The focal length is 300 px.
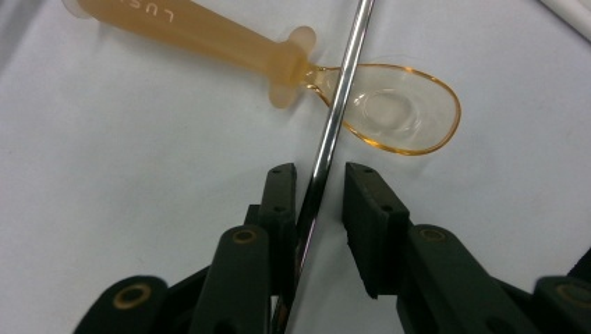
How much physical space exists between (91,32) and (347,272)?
0.426 feet

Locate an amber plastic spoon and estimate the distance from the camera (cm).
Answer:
(390, 112), 10.8 cm

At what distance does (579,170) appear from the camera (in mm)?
107

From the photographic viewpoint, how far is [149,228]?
11.5cm

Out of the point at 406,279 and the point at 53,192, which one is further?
the point at 53,192

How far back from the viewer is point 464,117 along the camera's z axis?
0.351ft

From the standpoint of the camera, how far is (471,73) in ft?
0.346

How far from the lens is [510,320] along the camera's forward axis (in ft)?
0.151

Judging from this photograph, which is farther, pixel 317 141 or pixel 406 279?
pixel 317 141

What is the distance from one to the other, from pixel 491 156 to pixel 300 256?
78 mm

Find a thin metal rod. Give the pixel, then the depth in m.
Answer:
(333,118), 0.108 m

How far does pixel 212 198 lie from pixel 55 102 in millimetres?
69

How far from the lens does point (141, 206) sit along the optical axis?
0.114m

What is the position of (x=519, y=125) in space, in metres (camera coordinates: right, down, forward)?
(0.079, -0.015, 0.106)

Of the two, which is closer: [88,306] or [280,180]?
[280,180]

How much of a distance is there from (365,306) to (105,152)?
4.51 inches

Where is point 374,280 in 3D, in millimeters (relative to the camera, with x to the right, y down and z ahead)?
(19, 28, 74)

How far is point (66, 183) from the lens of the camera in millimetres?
115

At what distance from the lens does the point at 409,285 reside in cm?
6.8
